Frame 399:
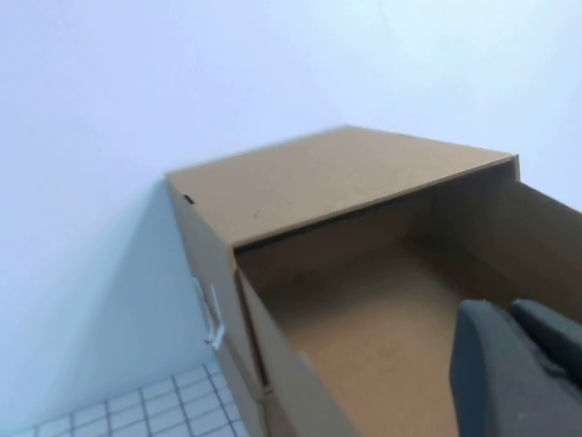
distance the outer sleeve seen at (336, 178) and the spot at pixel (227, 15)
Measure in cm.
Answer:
19.4
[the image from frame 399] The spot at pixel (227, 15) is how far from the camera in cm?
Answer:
50.8
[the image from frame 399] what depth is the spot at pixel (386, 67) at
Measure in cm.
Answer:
58.2
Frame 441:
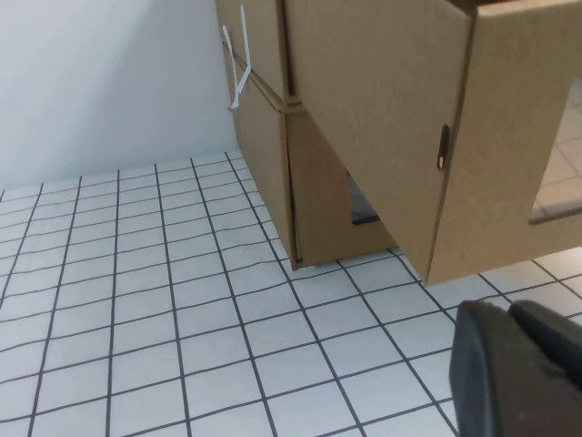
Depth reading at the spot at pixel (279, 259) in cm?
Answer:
47.3
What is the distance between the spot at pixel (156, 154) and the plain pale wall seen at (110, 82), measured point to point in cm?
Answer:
10.1
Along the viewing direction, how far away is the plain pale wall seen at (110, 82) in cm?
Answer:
63.4
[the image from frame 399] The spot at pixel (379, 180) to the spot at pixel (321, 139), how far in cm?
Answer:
16.3
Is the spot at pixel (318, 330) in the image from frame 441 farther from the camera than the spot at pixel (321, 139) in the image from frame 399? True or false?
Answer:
false
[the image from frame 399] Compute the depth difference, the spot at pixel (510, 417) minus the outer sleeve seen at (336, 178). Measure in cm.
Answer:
-36.3
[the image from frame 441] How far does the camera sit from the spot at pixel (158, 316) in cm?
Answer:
42.1
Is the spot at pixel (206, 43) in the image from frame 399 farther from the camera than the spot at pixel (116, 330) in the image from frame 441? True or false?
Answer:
true
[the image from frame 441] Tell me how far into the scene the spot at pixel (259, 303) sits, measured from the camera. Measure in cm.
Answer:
42.0
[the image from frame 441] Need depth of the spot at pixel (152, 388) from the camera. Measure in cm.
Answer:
35.3
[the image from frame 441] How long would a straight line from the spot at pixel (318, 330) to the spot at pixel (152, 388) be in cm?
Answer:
11.6
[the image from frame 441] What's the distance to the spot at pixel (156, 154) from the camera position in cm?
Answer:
69.1
